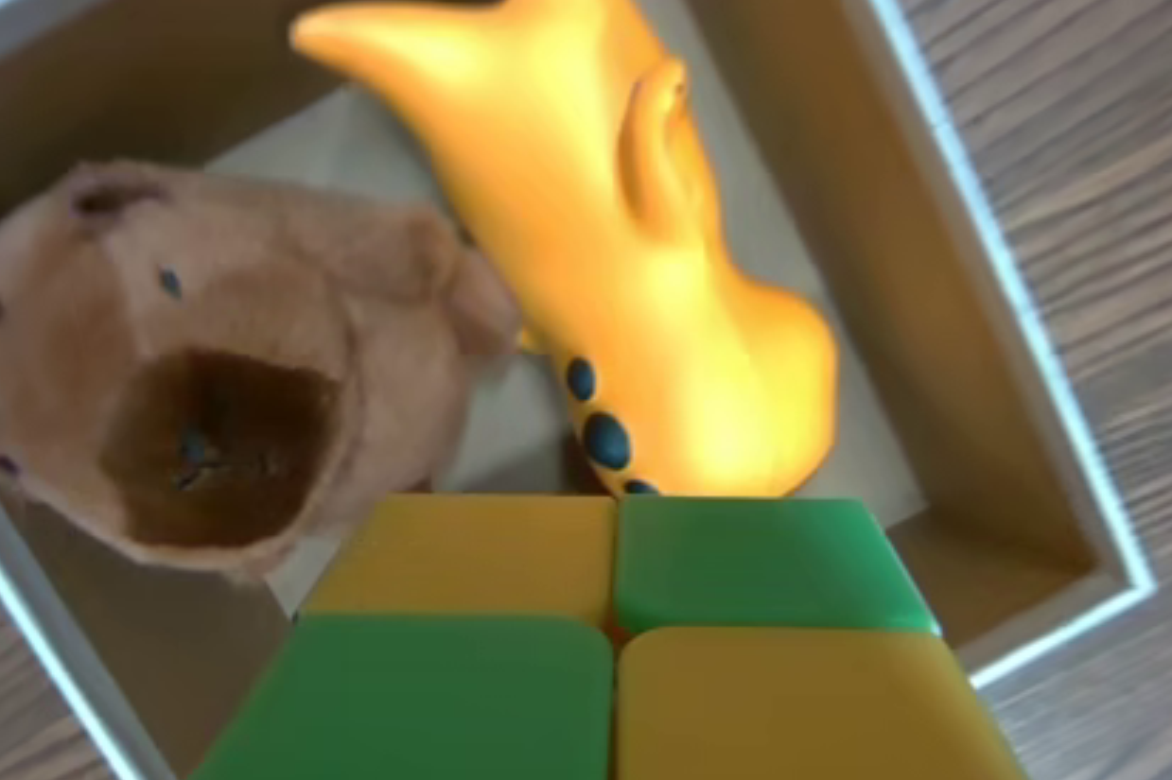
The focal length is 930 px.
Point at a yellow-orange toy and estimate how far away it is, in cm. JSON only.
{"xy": [534, 80], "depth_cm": 18.7}
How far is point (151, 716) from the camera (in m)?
0.179
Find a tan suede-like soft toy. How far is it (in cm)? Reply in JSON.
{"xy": [236, 330], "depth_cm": 15.4}
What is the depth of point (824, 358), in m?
0.213
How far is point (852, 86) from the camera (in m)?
0.176
